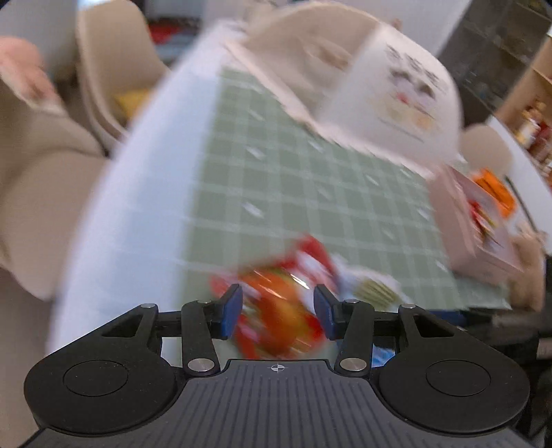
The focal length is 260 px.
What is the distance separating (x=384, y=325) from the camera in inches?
3.41

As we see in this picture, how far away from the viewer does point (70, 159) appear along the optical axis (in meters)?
0.592

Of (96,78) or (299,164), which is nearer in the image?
(299,164)

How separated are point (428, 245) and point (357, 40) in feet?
1.836

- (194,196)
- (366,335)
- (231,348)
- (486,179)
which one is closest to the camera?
(366,335)

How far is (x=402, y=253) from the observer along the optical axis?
0.327 m

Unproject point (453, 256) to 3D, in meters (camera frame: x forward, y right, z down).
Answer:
(0.347, 0.288, 0.047)

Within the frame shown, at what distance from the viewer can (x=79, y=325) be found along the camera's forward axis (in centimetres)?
16.0

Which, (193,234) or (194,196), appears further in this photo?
(194,196)

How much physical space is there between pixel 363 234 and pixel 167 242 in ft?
0.767

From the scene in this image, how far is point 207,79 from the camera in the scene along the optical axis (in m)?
0.426

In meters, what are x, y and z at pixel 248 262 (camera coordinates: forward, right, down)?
(0.249, -0.027, 0.034)

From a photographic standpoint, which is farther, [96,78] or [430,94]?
[96,78]

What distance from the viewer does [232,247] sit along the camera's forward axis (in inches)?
9.94

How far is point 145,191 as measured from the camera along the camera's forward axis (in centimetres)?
25.3

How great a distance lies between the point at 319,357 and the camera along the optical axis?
21.4 centimetres

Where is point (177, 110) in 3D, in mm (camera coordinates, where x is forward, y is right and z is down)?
(345, -151, -179)

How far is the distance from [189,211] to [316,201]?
0.518ft

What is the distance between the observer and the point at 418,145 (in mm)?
464

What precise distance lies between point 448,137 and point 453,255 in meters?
0.295

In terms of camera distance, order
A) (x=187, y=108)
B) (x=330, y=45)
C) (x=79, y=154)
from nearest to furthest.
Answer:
(x=187, y=108) < (x=330, y=45) < (x=79, y=154)

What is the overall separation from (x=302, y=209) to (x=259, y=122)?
174 millimetres

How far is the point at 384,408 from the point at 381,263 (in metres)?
0.282
